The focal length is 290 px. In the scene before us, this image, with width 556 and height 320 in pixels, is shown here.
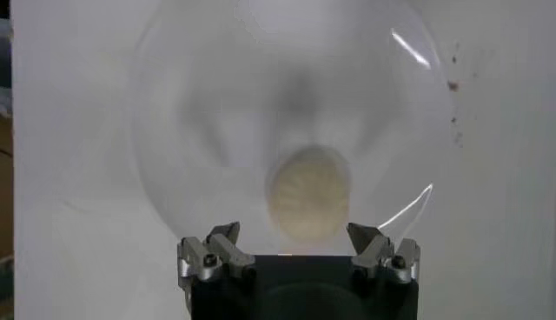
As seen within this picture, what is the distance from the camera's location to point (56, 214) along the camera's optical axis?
27.3 cm

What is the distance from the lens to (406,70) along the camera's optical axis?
0.296 meters

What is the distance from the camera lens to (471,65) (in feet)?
1.034

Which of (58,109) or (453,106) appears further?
(453,106)

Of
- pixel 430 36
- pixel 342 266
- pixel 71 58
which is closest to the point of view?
pixel 342 266

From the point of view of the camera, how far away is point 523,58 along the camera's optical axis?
1.054ft

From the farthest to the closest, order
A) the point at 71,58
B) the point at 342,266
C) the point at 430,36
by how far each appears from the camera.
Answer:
the point at 430,36 > the point at 71,58 > the point at 342,266

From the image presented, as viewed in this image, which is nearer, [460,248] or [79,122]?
[79,122]

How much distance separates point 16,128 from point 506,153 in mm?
514

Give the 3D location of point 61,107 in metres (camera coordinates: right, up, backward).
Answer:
(-0.210, 0.051, -0.269)

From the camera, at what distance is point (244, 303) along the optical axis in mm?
128

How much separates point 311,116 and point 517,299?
1.094ft

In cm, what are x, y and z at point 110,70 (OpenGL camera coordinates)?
(-16.5, 8.7, -27.2)

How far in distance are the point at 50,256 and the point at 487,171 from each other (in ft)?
1.552

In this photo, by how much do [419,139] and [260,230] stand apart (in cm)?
19.6

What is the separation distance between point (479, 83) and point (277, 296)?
1.077ft

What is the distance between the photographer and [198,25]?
0.268m

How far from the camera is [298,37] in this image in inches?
11.28

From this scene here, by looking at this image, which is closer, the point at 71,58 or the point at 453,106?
the point at 71,58

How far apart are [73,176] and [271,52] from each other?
228 millimetres

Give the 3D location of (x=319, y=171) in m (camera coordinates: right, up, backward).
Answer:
(0.040, -0.011, -0.299)

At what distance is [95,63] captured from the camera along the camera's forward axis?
0.887 feet

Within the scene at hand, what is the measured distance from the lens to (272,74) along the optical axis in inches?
11.36
